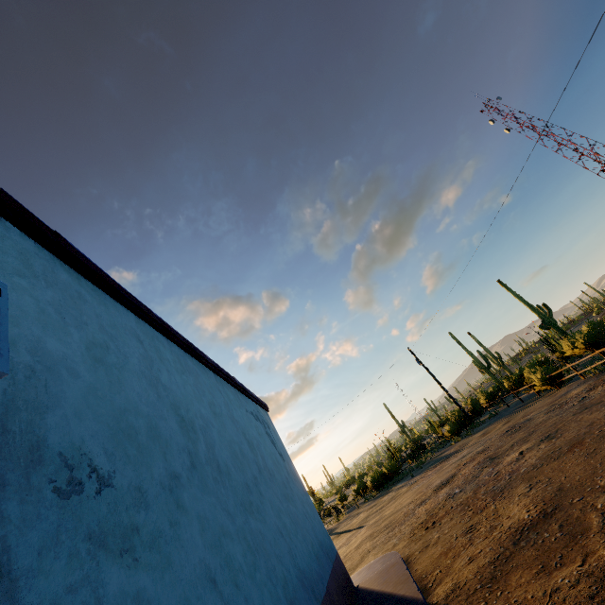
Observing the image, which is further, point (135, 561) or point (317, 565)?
point (317, 565)

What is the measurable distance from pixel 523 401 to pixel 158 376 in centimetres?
2553

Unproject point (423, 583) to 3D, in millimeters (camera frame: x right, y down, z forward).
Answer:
(2105, 4874, 5242)

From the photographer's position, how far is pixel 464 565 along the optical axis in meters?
4.87

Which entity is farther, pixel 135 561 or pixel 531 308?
pixel 531 308

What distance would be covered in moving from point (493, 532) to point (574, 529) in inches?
68.6

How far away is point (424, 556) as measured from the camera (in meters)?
6.39

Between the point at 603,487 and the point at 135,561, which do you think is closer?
the point at 135,561

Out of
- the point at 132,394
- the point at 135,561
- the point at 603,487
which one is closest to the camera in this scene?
the point at 135,561

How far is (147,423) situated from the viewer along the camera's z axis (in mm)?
2820

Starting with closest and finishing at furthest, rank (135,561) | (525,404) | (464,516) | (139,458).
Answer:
(135,561) < (139,458) < (464,516) < (525,404)

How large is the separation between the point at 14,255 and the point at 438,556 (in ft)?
26.5

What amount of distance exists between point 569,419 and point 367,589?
7400 millimetres

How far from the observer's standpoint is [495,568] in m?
4.20

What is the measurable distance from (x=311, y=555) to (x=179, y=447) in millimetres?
4027

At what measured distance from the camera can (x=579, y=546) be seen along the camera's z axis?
3523 millimetres

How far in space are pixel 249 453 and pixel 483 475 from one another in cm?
786

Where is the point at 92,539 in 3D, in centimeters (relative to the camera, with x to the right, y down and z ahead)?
(-115, 129, 165)

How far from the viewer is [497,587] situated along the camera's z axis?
382 centimetres

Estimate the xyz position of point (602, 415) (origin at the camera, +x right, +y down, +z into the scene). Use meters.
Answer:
(7.20, 2.71, 7.26)

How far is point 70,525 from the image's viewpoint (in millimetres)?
1582

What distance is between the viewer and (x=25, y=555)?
4.33 ft

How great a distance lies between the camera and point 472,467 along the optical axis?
35.8ft
